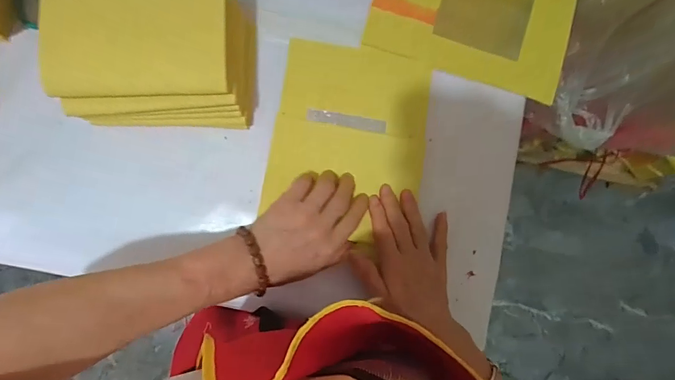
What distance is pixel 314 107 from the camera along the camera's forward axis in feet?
1.355

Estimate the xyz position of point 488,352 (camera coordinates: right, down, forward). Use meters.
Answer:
(0.517, 0.554, 1.310)

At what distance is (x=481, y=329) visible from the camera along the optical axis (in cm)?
40.6

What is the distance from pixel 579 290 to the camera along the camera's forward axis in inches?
57.67

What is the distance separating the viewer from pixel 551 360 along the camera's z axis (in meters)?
1.267

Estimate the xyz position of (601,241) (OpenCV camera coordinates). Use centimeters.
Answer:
(97.5, 19.0, 141.3)

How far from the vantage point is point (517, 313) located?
1.354 meters

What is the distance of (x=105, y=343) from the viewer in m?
0.257

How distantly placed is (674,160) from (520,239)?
1.587 ft

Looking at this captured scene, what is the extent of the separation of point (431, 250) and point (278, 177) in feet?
0.571

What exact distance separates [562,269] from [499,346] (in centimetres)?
43.1

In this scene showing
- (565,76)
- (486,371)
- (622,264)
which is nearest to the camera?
(486,371)

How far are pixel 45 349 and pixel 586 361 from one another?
1.500m

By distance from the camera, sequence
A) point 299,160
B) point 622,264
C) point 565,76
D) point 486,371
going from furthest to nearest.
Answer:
point 622,264 > point 565,76 > point 299,160 > point 486,371

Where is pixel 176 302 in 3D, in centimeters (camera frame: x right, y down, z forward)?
(-12.1, 8.5, 28.9)

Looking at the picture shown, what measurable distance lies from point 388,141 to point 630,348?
159.3 cm

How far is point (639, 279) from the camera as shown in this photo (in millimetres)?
1368

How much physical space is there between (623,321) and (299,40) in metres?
1.634

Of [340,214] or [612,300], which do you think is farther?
[612,300]

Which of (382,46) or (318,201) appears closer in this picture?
(318,201)

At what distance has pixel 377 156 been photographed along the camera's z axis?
0.410m

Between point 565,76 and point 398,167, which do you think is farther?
point 565,76

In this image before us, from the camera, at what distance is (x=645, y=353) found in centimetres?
140.4
